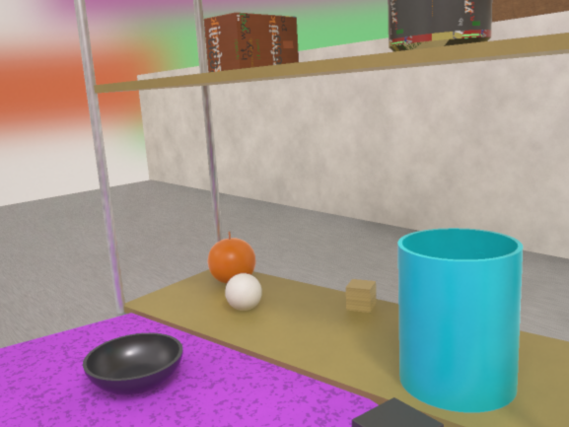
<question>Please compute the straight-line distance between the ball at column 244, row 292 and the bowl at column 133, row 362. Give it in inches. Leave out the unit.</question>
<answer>5.4</answer>
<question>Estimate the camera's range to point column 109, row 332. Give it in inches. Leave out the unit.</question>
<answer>22.2</answer>
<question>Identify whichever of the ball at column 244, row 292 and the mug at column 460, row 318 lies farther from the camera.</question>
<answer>ball</answer>
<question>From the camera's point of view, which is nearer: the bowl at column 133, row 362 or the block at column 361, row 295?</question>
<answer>bowl</answer>
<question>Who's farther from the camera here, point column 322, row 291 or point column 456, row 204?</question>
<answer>point column 456, row 204</answer>
